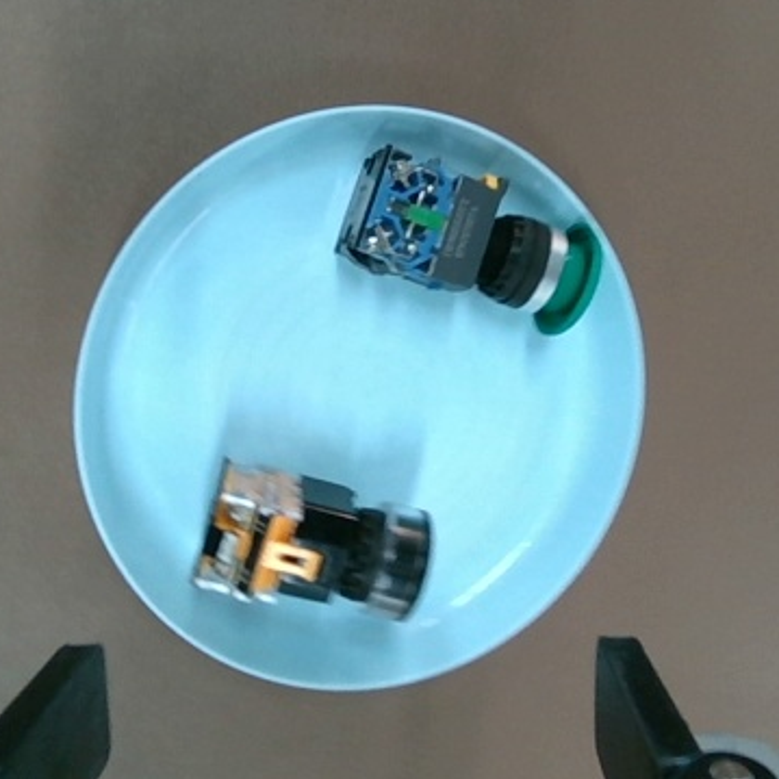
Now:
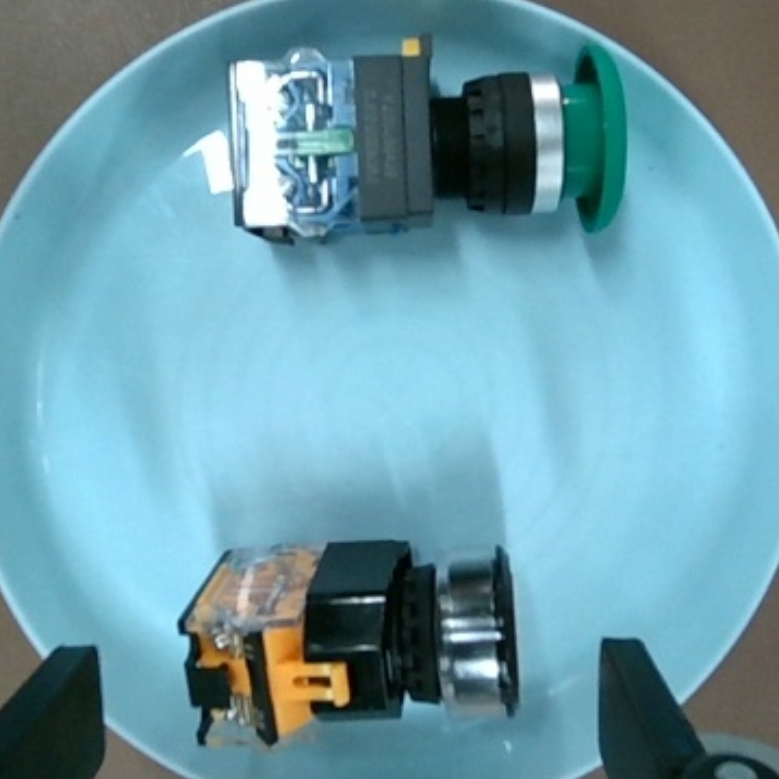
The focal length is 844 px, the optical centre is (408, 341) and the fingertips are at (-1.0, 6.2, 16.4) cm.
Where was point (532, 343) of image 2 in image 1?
[472, 389]
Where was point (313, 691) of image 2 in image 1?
[290, 566]
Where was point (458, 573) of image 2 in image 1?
[403, 522]
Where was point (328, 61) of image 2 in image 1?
[445, 169]
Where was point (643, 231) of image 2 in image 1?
[562, 344]
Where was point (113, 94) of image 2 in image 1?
[291, 125]
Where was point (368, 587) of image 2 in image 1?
[343, 509]
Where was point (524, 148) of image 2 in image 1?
[537, 272]
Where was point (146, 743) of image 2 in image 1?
[130, 572]
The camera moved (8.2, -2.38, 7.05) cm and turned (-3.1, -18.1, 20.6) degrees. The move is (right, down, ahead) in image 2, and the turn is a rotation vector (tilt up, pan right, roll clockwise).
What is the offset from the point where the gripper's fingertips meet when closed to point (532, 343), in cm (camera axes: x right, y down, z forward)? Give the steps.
Match in image 1: (472, 389)
Lens distortion: small
Corrected for the turn = (472, 389) rotated by (3.1, 18.1, -20.6) degrees = (756, 268)
Parallax in x = 756 − 532 = 224 px
Pixels from centre = 756 − 408 = 348 px
Depth = (focal length × move right − pixels from centre × move ahead) / parallax = (844 × 8.2 − 348 × 7.05) / 224 = (6920.8 − 2453.4) / 224 = 4467.4 / 224 = 19.9 cm
Right of the camera = (x − centre x) × depth / focal length = (532 − 408) × 19.9 / 844 = 2.9 cm
Down from the camera = (y − centre y) × depth / focal length = (343 − 341) × 19.9 / 844 = 0.0 cm
Offset = (right, down, depth) − fingertips = (2.9, 0.0, 19.9) − (-1.0, 6.2, 16.4) = (3.9, -6.2, 3.5) cm
Would closing now pinch that exact spot? no
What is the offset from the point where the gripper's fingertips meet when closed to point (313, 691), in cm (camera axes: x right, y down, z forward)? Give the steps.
Match in image 1: (290, 566)
Lens distortion: small
Corrected for the turn = (290, 566) rotated by (3.1, 18.1, -20.6) degrees = (633, 502)
Parallax in x = 633 − 313 = 320 px
Pixels from centre = 633 − 408 = 225 px
Depth = (focal length × move right − pixels from centre × move ahead) / parallax = (844 × 8.2 − 225 × 7.05) / 320 = (6920.8 − 1586.25) / 320 = 5334.55 / 320 = 16.7 cm
Right of the camera = (x − centre x) × depth / focal length = (313 − 408) × 16.7 / 844 = -1.9 cm
Down from the camera = (y − centre y) × depth / focal length = (691 − 341) × 16.7 / 844 = 6.9 cm
Offset = (right, down, depth) − fingertips = (-1.9, 6.9, 16.7) − (-1.0, 6.2, 16.4) = (-0.9, 0.7, 0.3) cm
Would closing now pinch that exact spot? yes
